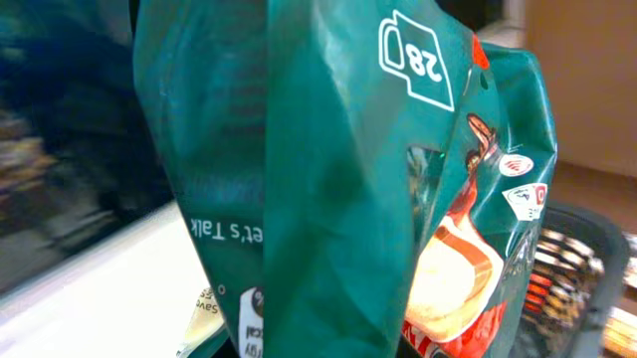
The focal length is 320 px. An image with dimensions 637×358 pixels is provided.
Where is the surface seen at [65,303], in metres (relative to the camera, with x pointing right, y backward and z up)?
(-0.290, -0.364, -0.141)

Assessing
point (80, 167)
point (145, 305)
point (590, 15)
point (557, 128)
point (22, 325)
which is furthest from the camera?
point (557, 128)

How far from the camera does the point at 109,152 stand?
1.556 ft

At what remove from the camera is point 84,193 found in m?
0.46

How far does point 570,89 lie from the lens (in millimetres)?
829

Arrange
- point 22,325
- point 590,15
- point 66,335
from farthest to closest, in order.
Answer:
point 590,15
point 66,335
point 22,325

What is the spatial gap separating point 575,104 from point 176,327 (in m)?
1.04

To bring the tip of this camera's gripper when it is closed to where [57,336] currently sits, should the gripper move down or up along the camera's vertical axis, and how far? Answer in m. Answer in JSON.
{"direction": "down", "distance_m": 0.146}

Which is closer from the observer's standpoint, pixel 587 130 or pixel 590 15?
pixel 590 15

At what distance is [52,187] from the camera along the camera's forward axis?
1.445 ft

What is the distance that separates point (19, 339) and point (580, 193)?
1.09m

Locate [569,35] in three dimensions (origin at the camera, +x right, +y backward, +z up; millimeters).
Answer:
(606, -774, 351)

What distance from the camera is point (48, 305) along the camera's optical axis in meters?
0.35

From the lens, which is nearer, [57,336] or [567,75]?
[57,336]

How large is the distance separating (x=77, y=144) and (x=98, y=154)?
28mm

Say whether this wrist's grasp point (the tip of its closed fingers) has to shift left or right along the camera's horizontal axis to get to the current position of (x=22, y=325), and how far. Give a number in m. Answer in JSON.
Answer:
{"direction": "left", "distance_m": 0.318}

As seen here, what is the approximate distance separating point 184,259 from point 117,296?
0.09 m

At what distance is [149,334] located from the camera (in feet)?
1.44

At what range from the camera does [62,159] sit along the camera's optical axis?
0.44m

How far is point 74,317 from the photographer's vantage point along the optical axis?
373mm

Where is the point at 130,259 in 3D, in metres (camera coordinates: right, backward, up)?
(-0.239, -0.406, -0.100)

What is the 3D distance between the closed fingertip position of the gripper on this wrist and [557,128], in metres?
1.06

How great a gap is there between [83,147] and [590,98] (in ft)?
3.59

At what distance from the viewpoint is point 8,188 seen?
0.41 m

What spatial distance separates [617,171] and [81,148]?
118.8 centimetres

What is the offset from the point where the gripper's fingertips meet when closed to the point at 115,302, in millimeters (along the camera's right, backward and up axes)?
(-253, -303, -119)
